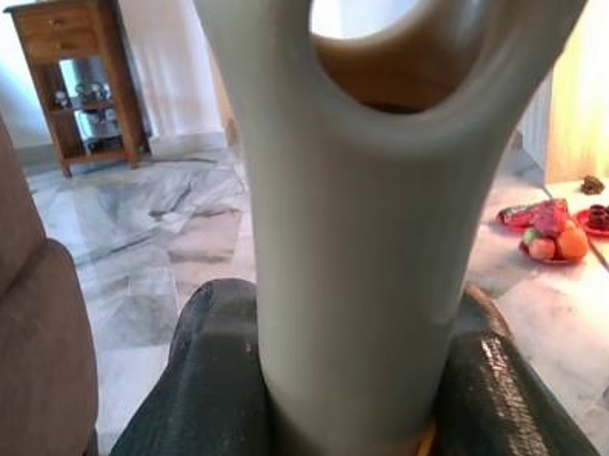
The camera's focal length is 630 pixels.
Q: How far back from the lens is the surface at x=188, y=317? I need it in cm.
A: About 11.3 cm.
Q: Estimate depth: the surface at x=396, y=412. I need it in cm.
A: About 6.6 cm.
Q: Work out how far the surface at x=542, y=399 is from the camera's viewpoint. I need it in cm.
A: About 7.3 cm.
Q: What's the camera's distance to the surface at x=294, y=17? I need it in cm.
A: About 6.3 cm.
